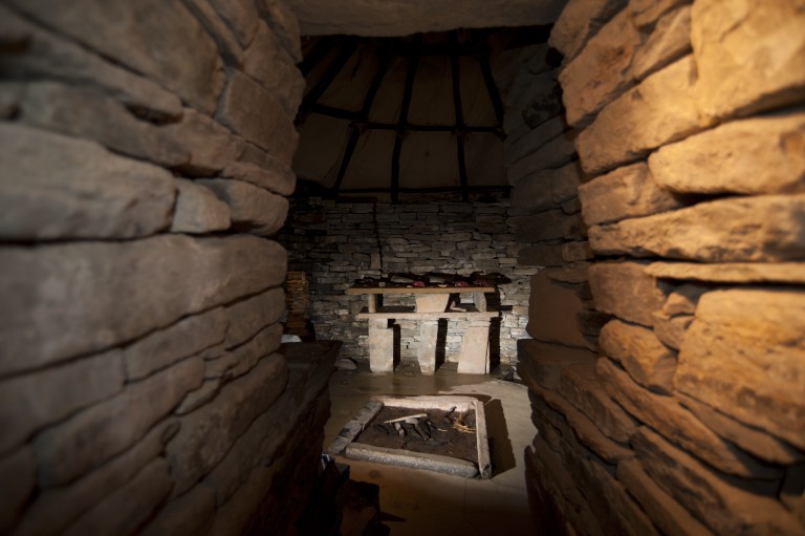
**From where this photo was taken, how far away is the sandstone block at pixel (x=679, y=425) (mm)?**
approx. 751 millimetres

